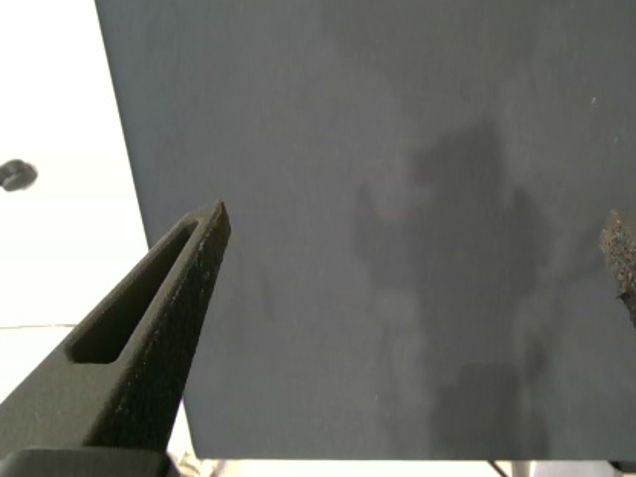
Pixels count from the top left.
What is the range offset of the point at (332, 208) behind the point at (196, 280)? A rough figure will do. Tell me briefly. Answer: Something like 24 cm.
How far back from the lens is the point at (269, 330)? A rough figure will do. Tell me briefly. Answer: Around 38 cm.
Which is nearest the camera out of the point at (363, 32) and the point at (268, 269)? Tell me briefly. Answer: It looks like the point at (363, 32) is nearer.
